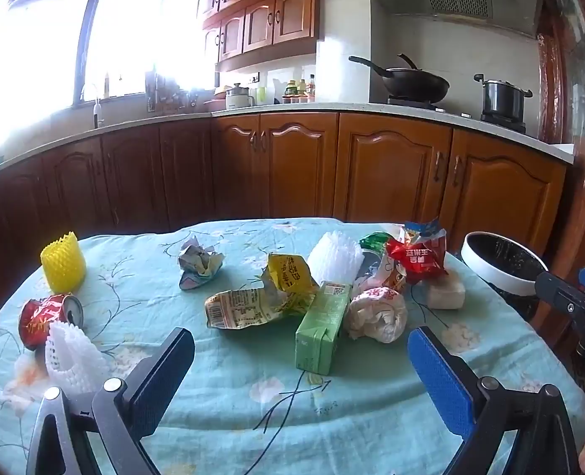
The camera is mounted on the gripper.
How far away from the viewer does point [209, 233] sit, in meters? Round it. Answer in JSON.
=> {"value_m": 0.5}
Tell me the distance from the viewpoint to point [280, 72]. Answer in meters. Round it. Answer in JSON.
=> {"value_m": 1.7}
Distance, point [230, 315] to point [304, 39], in meters? Round it. Answer in JSON.
=> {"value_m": 1.6}
